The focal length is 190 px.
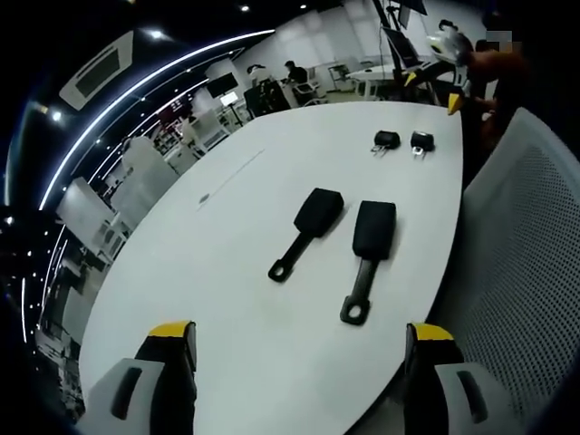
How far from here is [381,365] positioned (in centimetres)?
14.4

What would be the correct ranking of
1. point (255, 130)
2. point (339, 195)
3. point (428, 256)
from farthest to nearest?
point (255, 130) > point (339, 195) > point (428, 256)

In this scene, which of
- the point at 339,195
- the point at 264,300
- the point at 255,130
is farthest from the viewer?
the point at 255,130

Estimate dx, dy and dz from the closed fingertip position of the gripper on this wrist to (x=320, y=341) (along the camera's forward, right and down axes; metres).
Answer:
(0.071, 0.021, 0.064)

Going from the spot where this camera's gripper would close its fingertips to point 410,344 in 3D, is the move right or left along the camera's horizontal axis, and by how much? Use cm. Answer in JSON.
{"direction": "right", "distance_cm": 5.7}

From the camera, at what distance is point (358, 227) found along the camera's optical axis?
0.23 meters

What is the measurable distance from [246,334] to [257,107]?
10.517 ft

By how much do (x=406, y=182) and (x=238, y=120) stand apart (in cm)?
376.0

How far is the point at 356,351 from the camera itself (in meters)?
0.16

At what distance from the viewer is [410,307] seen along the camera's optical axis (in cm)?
16.9

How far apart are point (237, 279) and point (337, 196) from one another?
20.1 centimetres

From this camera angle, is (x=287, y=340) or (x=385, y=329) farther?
(x=287, y=340)

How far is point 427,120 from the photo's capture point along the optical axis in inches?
14.86

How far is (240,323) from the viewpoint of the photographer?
235 millimetres

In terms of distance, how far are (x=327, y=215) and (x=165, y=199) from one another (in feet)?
2.92

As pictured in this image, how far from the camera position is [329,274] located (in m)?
0.24

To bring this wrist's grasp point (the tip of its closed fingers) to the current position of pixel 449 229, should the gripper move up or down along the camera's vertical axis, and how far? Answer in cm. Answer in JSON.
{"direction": "up", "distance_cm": 5.9}

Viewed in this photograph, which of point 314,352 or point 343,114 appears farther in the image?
point 343,114

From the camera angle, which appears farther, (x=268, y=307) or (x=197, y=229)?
(x=197, y=229)

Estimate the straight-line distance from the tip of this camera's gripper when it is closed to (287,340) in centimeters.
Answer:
11.2

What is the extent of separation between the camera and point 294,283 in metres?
0.25

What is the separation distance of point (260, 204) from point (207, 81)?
6.21 metres

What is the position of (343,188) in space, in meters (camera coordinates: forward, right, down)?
(0.326, 0.081, -0.074)

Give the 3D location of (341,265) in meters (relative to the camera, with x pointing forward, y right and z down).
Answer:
(0.237, 0.055, 0.045)

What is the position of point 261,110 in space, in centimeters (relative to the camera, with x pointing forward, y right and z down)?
(261.3, -58.5, -193.0)

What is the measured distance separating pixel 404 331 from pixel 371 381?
63 millimetres

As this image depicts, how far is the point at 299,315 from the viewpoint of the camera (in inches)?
8.48
